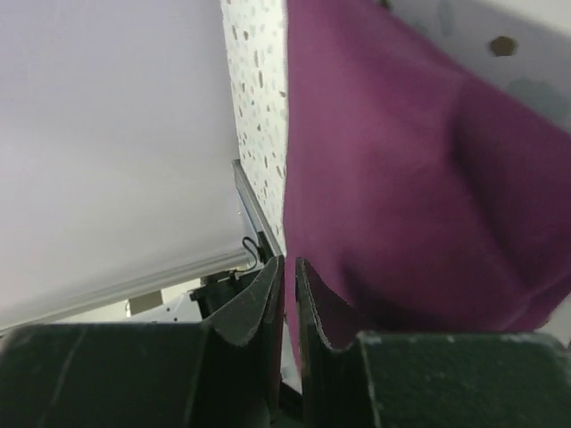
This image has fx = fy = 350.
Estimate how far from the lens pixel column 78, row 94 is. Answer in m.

0.558 m

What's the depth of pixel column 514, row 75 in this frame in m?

0.115 m

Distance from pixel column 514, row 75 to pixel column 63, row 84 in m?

0.626 m

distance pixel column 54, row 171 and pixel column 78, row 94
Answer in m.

0.162 m

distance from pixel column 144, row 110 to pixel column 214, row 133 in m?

0.137 m

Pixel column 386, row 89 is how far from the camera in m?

0.126 m

